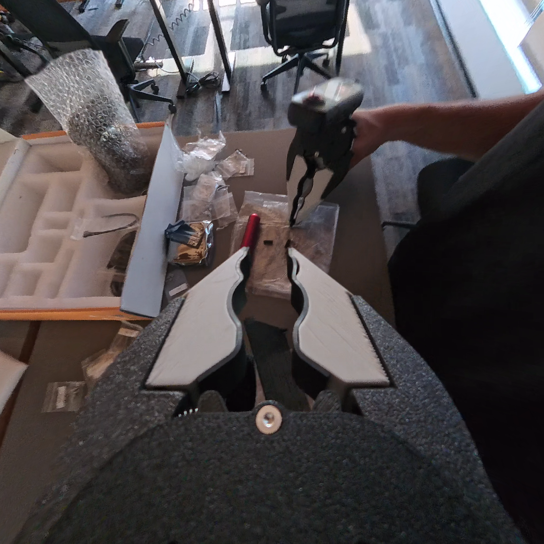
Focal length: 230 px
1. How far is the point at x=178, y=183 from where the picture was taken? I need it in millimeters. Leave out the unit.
436
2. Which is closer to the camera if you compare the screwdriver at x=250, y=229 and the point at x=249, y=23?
screwdriver at x=250, y=229
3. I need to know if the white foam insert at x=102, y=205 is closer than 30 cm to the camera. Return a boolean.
false
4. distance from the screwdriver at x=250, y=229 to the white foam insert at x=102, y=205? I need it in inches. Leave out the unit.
9.6
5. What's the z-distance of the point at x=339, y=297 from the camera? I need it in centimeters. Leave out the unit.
9.4
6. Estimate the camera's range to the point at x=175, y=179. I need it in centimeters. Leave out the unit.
42.6
